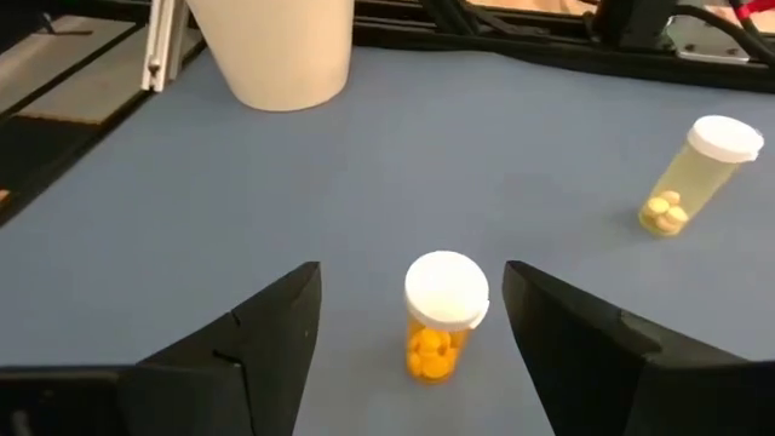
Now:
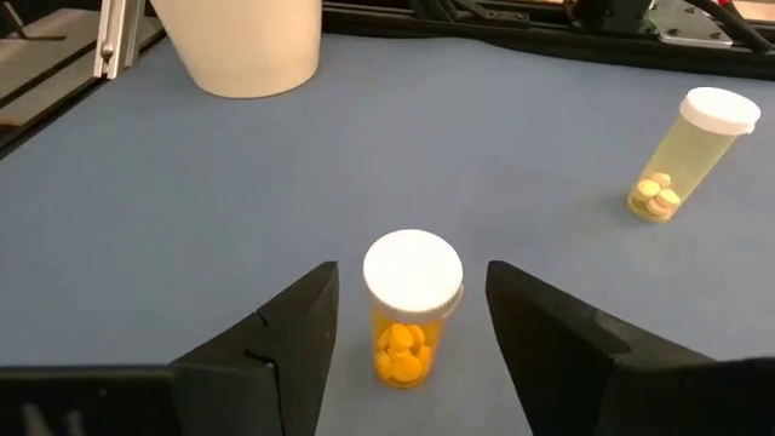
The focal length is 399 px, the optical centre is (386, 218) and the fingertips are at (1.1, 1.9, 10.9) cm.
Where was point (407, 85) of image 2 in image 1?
[432, 99]
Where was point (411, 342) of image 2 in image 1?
[438, 344]
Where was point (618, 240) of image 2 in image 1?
[629, 254]
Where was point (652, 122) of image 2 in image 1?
[664, 136]
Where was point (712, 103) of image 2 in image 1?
[718, 133]
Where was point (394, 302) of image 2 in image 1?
[428, 312]
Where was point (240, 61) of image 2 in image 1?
[277, 76]
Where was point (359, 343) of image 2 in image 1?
[391, 344]
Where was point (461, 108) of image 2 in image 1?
[483, 123]
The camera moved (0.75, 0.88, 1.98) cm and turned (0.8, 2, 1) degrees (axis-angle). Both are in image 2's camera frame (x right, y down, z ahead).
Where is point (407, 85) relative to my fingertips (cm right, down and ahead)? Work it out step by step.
Same point in image 1: (432, 99)
Lens distortion: small
With the camera's turn undone = (432, 99) rotated by (-0.8, -2, -1) degrees = (416, 105)
Parallax in y = 105 - 85 = 20 px
Pixels from centre = 105 - 218 = -113 px
Depth = (focal length * move down - pixels from centre * move ahead) / parallax = (399 * 0.88 - (-113) * 1.98) / 20 = (351.12 - (-223.74)) / 20 = 574.86 / 20 = 28.7 cm
Right of the camera = (x - centre x) * depth / focal length = (407 - 386) * 28.7 / 399 = 1.5 cm
Down from the camera = (y - centre y) * depth / focal length = (85 - 218) * 28.7 / 399 = -9.6 cm
From the fingertips = (right, down, depth) - fingertips = (1.5, -9.6, 28.7) - (1.1, 1.9, 10.9) = (0.4, -11.5, 17.8) cm
Between the fingers? no
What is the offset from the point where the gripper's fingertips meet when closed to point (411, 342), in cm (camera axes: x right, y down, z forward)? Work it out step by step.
Same point in image 1: (438, 344)
Lens distortion: small, but the parallax is too slight for a reliable depth
Estimated depth ≈ 11.7 cm
Right of the camera = (x - centre x) * depth / focal length = (411 - 386) * 11.7 / 399 = 0.7 cm
Down from the camera = (y - centre y) * depth / focal length = (342 - 218) * 11.7 / 399 = 3.6 cm
From the fingertips = (right, down, depth) - fingertips = (0.7, 3.6, 11.7) - (1.1, 1.9, 10.9) = (-0.4, 1.7, 0.8) cm
Between the fingers? no
